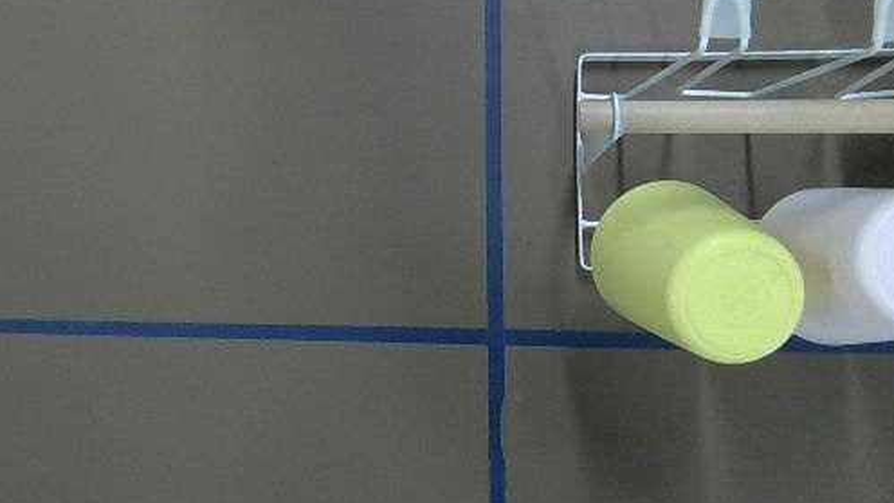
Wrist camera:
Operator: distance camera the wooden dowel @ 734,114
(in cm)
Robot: 33.5 centimetres
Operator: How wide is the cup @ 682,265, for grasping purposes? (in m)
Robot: 0.063 metres
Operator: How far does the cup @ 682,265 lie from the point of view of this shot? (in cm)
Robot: 34.2 centimetres
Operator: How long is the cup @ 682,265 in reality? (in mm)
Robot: 98 millimetres
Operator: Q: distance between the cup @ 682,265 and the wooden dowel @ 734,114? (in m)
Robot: 0.065 metres
